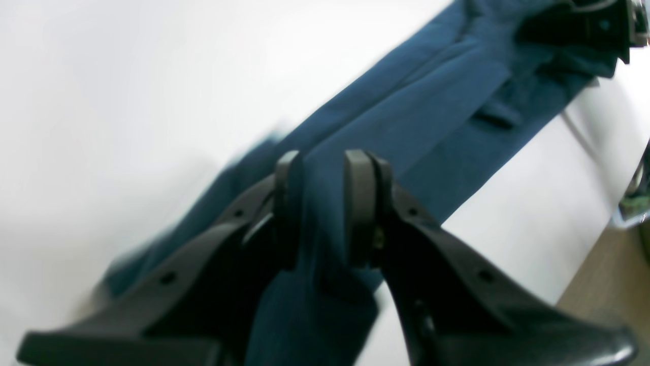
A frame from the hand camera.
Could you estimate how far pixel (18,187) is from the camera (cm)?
It's roughly 18.2 cm from the lens.
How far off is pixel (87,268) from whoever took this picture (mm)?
Approximately 181 mm.
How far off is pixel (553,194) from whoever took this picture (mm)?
The depth is 245 mm.
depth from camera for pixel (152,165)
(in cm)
19.7 cm, roughly.
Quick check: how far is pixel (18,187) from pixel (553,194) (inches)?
About 16.4 in apart.
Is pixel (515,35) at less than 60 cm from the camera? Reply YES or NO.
YES
